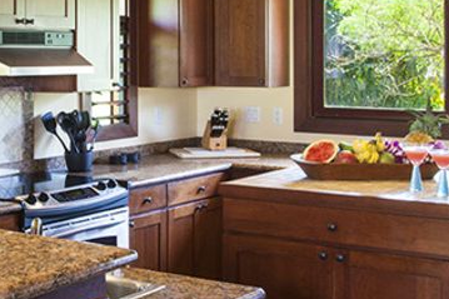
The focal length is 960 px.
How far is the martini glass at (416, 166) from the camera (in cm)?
376.4
